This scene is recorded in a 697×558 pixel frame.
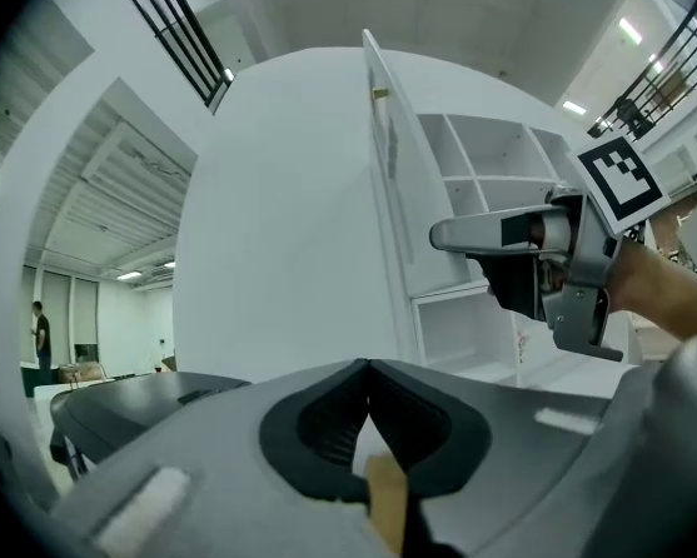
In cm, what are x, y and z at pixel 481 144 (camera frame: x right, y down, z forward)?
(59.8, -61.5, 62.3)

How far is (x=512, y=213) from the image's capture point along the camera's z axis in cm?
10.2

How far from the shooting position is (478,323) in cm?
58.0

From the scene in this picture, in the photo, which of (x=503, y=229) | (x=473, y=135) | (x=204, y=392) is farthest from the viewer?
(x=473, y=135)

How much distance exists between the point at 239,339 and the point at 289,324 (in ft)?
0.82

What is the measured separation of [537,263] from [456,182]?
48.0 cm

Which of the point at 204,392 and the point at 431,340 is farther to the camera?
the point at 431,340

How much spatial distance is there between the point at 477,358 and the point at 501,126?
0.94 m

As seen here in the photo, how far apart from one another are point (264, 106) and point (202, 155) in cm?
53.9

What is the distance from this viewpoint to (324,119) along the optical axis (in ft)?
2.75

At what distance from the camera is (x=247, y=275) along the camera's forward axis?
76.9 centimetres

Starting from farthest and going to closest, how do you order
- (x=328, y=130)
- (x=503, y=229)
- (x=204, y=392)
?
(x=328, y=130) > (x=204, y=392) > (x=503, y=229)

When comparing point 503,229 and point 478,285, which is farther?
point 478,285

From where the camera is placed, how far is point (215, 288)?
31.05 inches

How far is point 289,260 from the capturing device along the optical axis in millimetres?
746

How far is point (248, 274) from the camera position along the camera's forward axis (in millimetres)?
769

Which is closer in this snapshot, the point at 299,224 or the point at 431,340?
the point at 431,340

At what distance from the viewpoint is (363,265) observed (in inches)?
27.53

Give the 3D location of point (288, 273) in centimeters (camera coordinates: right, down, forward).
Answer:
(-24.0, -2.1, 74.0)

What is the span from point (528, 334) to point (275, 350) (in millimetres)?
1031

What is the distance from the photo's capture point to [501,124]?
0.50m

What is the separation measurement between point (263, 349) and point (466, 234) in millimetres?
792

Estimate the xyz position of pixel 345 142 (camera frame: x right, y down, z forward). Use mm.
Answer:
(-21, -665, 791)
